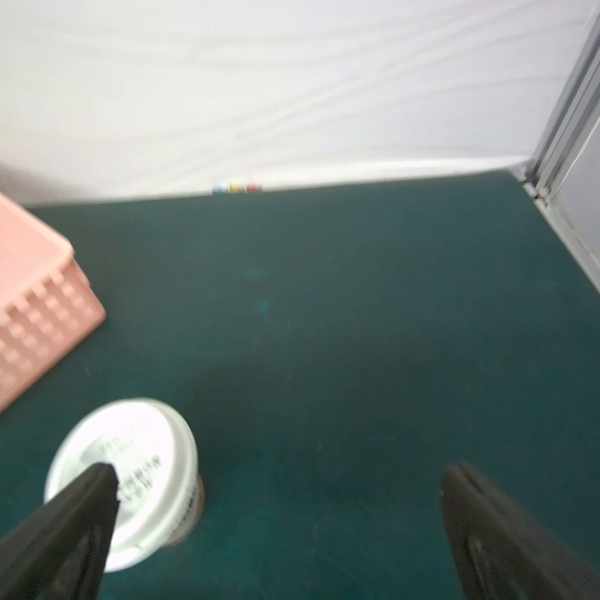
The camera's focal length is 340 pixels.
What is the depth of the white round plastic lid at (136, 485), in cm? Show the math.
True span ≈ 7.3 cm
Opposite edges: (80, 421), (171, 525)
Span in the image = √((171 − 80)² + (525 − 421)²) = 138 px
Distance = focal length × true span / span in the image = 340 × 7.3 / 138 = 18.0 cm
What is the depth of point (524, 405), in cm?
24.7
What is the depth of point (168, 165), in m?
0.443
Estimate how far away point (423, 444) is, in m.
0.237
